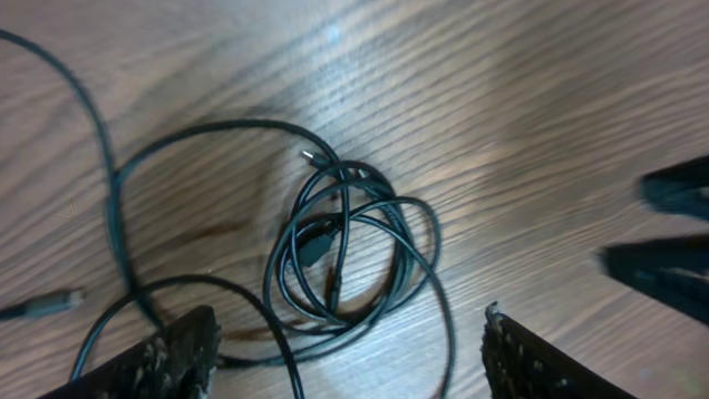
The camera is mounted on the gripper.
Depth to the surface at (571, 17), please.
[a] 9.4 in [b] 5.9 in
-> [a] 9.4 in
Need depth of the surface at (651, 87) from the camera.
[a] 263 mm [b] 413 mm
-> [a] 263 mm
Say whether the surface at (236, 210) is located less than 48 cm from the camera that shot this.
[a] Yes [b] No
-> [a] Yes
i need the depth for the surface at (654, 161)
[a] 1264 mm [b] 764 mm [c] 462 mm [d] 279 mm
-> [d] 279 mm
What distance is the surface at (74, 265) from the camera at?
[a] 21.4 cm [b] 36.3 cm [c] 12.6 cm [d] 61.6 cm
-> [a] 21.4 cm
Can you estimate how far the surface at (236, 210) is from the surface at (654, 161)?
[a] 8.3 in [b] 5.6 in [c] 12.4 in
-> [c] 12.4 in
